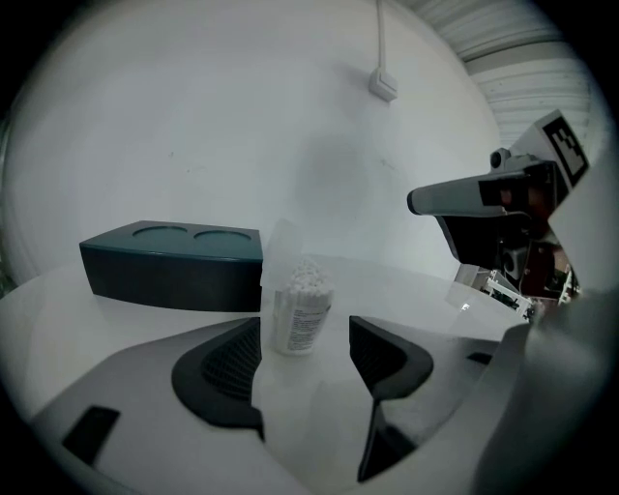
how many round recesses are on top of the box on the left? two
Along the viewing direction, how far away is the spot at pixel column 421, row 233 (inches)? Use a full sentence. In this image, the depth of the spot at pixel column 421, row 233 is roughly 20.1 in.
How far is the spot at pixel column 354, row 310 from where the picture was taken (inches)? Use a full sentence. The spot at pixel column 354, row 310 is at a depth of 8.1 in.
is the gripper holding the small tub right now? No, the tub is standing on the table beyond the open fingers.
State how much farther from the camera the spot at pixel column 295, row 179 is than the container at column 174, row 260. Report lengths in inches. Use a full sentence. Seen from the camera, the spot at pixel column 295, row 179 lies further off than the container at column 174, row 260 by about 8.7 in.
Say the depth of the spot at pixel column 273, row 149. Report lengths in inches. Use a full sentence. In this image, the depth of the spot at pixel column 273, row 149 is roughly 11.8 in.
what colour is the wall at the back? white
